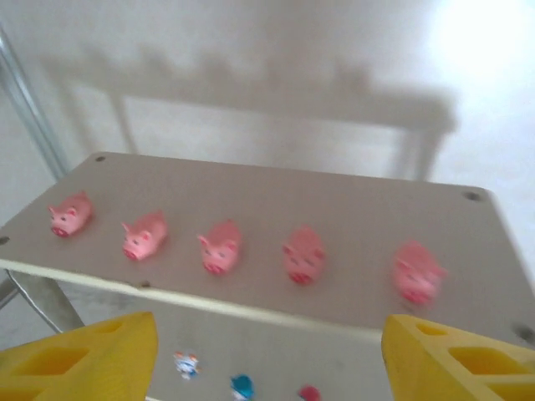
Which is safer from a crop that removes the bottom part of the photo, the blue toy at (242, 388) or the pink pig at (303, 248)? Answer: the pink pig
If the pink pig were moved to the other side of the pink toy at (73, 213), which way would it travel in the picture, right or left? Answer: left
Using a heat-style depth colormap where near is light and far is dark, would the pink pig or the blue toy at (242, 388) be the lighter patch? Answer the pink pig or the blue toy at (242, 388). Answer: the pink pig
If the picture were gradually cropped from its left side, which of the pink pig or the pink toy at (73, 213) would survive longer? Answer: the pink pig
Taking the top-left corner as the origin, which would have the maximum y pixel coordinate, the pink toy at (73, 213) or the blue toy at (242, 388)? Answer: the blue toy
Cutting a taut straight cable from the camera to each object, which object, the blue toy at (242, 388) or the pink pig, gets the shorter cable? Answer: the pink pig
